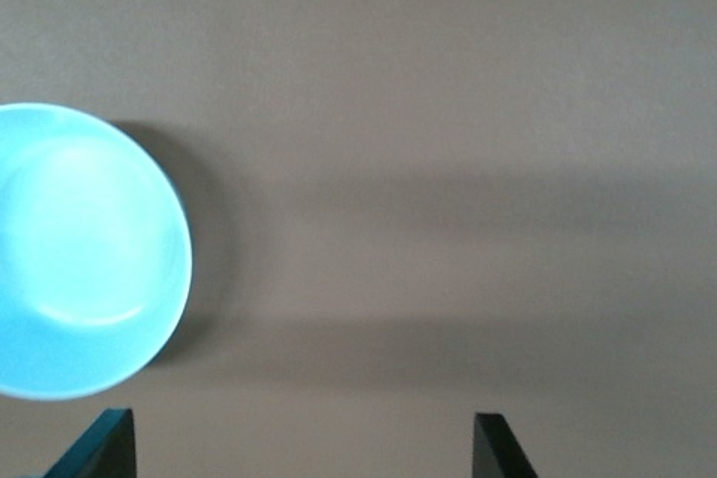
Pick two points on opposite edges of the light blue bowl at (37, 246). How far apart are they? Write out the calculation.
Actual span ≈ 11.9 cm
Opposite edges: (37, 104), (37, 398)
Span in the image = 398 - 104 = 294 px
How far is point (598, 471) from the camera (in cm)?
29.8
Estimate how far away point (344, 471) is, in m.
0.293
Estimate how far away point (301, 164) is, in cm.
26.8
